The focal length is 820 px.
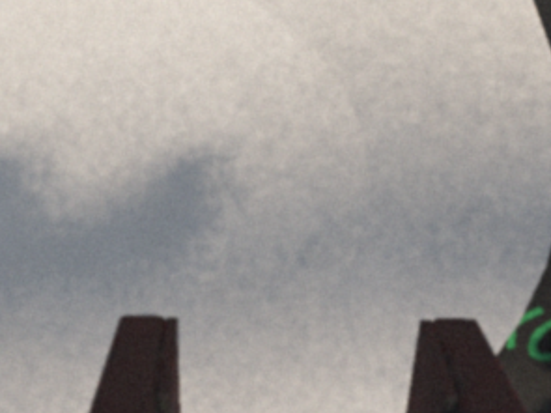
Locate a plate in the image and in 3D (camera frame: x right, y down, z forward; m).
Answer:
(127, 122), at (-0.039, -0.022, 0.215)

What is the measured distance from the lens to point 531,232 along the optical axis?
0.730ft

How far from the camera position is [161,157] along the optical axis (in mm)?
221

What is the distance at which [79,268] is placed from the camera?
236 mm

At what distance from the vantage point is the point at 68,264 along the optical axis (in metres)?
0.235

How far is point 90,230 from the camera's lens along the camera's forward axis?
23.0 centimetres

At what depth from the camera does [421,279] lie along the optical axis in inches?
9.33
